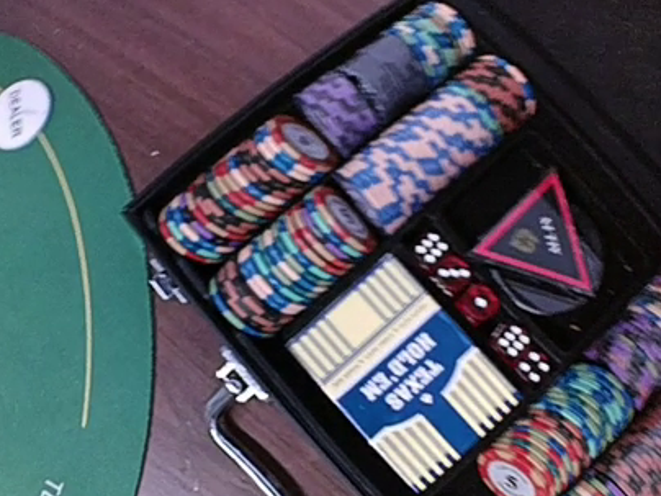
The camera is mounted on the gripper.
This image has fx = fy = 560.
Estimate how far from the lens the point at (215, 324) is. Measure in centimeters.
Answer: 24.3 cm.
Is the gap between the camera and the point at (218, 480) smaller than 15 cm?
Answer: Nope.
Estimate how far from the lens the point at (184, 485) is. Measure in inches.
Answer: 10.3 in.
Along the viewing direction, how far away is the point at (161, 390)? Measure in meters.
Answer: 0.272 m.
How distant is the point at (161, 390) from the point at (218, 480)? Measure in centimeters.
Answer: 5.5 cm.
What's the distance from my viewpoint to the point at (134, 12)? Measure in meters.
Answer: 0.326 m.
